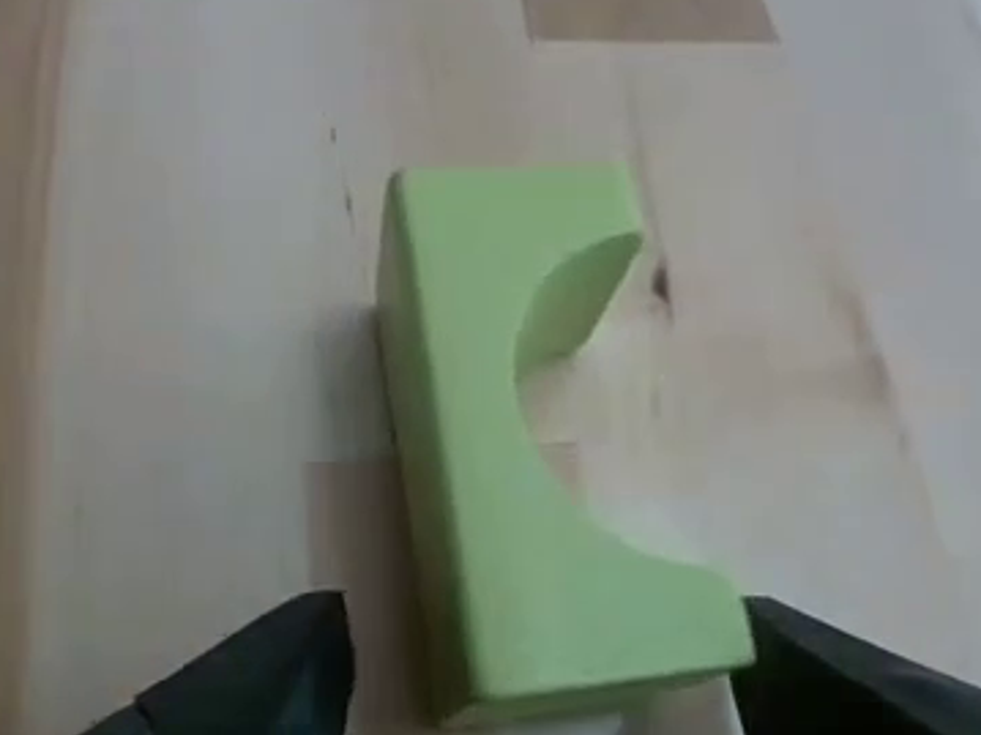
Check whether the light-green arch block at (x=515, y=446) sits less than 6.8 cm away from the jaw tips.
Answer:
yes
